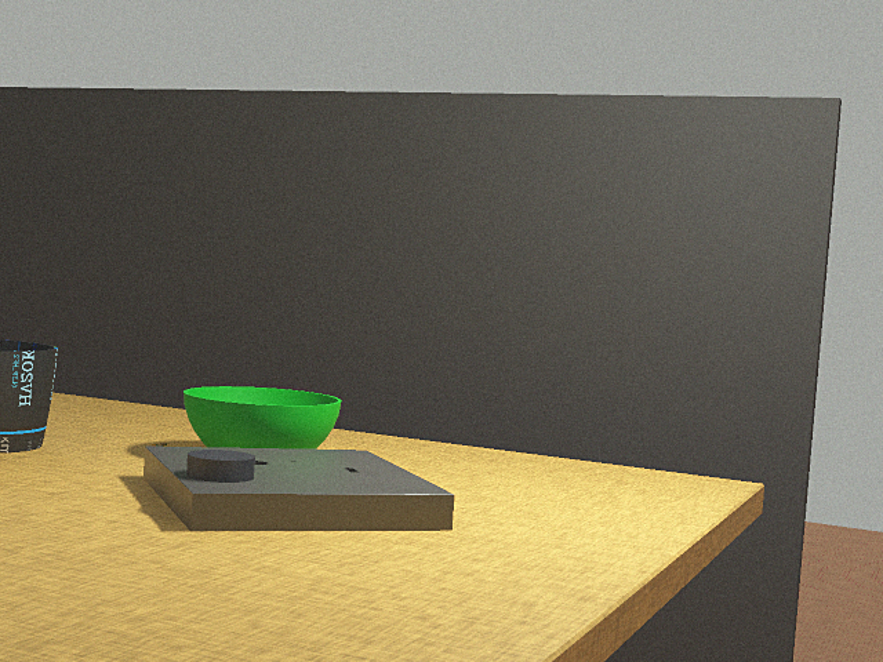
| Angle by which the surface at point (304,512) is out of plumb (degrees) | 0 |
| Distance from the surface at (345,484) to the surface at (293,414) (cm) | 19 |
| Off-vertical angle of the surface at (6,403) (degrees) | 6 |
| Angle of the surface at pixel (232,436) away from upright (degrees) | 30 |
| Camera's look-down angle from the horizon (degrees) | 3 |
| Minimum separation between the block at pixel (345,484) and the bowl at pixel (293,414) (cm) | 3 |
